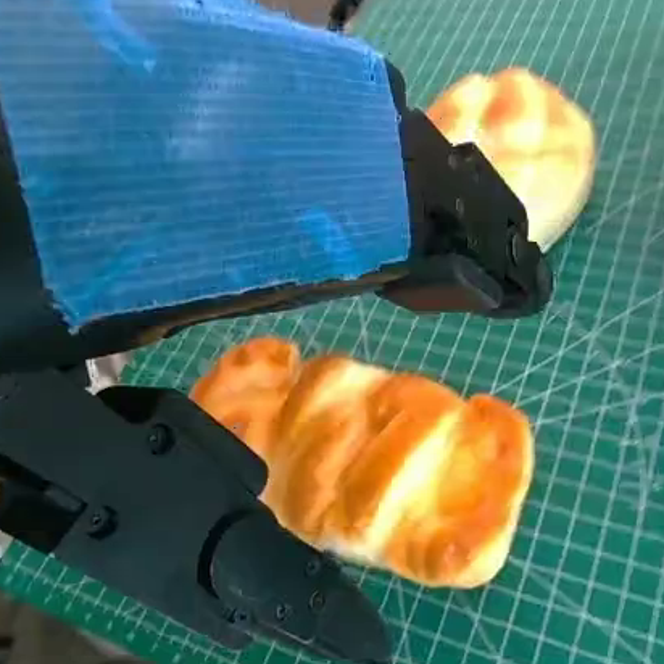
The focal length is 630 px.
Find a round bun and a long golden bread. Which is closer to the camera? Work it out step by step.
Round bun: pixel (519, 144), depth ~ 23.3 cm
Long golden bread: pixel (384, 464), depth ~ 16.3 cm
Compare the depths: 16.3 < 23.3
Closer: long golden bread
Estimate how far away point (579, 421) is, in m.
0.22
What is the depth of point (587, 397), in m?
0.22
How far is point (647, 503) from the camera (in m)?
0.20
